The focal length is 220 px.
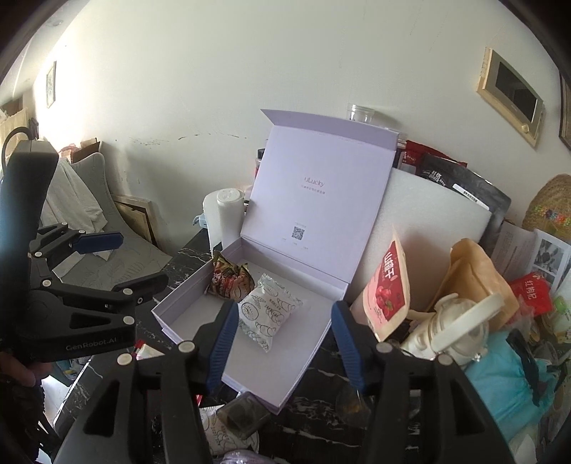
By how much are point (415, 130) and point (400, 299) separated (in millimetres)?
416

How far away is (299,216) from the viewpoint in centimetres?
36.8

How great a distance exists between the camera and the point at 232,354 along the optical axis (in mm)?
295

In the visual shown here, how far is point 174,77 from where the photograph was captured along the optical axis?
0.469 m

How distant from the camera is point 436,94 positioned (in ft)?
1.036

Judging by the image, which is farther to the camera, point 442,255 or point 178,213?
point 178,213

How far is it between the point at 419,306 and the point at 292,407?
24.7 cm

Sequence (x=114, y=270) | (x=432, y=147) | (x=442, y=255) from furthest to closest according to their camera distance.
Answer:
(x=114, y=270)
(x=432, y=147)
(x=442, y=255)

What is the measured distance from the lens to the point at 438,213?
10.13 inches

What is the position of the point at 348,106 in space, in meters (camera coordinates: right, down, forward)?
(0.140, -0.307, 0.391)

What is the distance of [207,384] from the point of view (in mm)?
63

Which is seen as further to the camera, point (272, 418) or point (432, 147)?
point (432, 147)

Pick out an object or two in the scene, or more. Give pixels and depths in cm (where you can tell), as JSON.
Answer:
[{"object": "flip lid", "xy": [453, 328], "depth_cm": 15.9}, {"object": "red hawthorn pouch", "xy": [387, 292], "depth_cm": 22.7}, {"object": "brown snack packet", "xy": [230, 280], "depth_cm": 34.9}, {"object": "white patterned packet", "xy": [269, 314], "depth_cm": 31.0}, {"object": "open lilac box", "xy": [314, 342]}]

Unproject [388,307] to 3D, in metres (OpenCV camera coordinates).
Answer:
(0.116, 0.068, 0.219)

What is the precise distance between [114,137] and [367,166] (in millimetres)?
1032

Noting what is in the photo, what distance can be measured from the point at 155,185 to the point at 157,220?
0.184 m

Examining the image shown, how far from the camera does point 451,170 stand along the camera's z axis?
0.957 feet

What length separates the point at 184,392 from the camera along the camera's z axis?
5.3 cm
